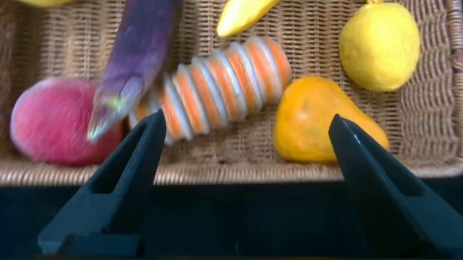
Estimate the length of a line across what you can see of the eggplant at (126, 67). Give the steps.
Actual size ≈ 3.1 cm
Endpoints: (108, 61), (155, 77)
Apparent size = √((155 - 108)² + (77 - 61)²) = 50 px
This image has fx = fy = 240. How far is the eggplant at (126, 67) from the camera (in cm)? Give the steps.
Distance from the camera = focal length · actual size / apparent size = 240 · 3.1 / 50 = 14.9 cm
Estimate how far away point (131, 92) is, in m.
0.147
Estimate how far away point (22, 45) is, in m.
0.210
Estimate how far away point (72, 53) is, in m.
0.218
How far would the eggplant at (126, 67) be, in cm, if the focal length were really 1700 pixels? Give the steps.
Distance from the camera = focal length · actual size / apparent size = 1700 · 3.1 / 50 = 105.4 cm
